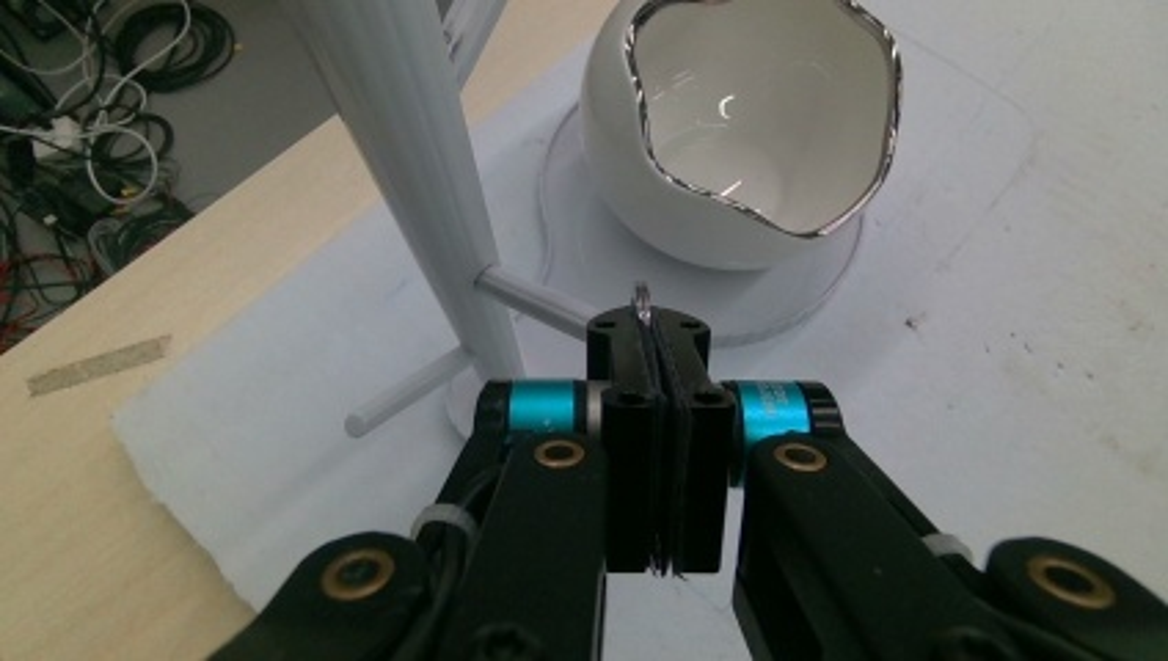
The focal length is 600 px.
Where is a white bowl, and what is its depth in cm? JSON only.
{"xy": [739, 95], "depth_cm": 29.0}
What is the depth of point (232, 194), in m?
0.328
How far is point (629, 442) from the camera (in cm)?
8.2
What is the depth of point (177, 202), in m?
1.091
